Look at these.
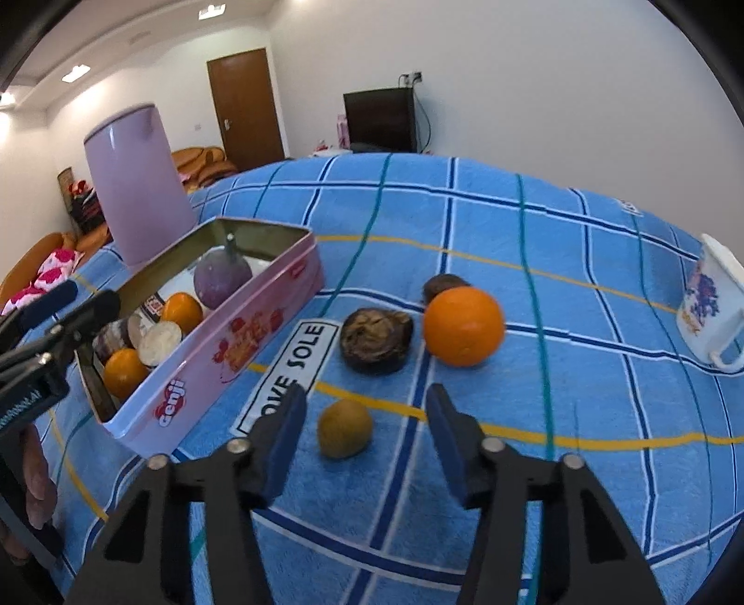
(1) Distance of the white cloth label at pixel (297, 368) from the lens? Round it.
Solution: Depth: 17 centimeters.
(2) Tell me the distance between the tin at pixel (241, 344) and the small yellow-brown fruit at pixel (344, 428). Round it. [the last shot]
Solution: roughly 9 centimeters
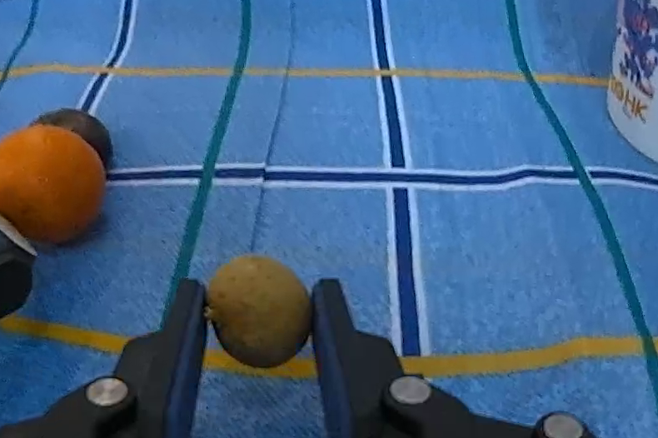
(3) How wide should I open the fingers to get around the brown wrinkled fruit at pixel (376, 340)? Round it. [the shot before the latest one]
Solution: Best guess: 4 centimeters.
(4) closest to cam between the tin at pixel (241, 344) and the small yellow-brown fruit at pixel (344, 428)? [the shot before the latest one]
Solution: Looks like the small yellow-brown fruit.
